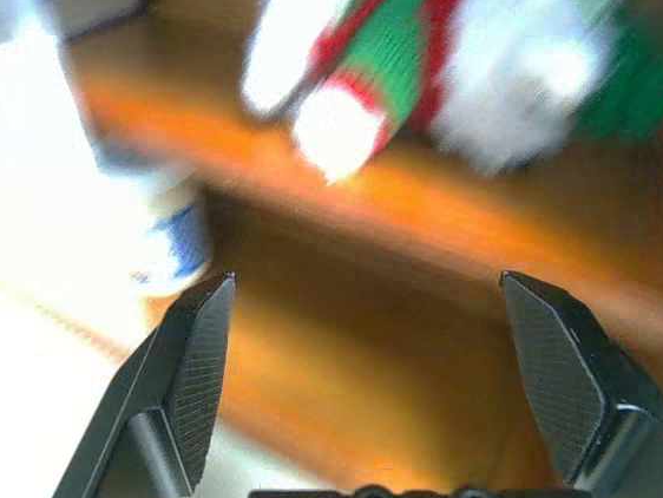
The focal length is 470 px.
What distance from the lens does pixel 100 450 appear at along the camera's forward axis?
0.07m

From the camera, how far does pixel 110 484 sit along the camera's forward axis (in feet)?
0.21

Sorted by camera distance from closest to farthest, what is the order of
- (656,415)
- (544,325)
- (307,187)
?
(656,415) → (544,325) → (307,187)

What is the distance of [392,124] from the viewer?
0.19 m

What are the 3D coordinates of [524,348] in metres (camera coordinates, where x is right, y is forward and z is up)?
(0.042, 0.101, -0.022)

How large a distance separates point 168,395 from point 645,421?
0.235 feet

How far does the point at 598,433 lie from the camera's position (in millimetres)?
71

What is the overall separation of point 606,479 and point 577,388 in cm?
1.4

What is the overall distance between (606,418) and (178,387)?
0.218ft

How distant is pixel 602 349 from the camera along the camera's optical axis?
0.08 meters

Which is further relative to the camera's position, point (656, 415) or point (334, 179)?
point (334, 179)

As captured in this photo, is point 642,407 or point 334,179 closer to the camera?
point 642,407

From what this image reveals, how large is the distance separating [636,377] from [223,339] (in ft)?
0.26

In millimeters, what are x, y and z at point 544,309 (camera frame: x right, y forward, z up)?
(42, 92, -12)

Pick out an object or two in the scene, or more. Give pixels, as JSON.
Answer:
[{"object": "white bottle", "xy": [169, 233]}]

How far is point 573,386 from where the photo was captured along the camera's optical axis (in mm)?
78

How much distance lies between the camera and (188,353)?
7.9cm

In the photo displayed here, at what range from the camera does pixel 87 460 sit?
0.06 metres
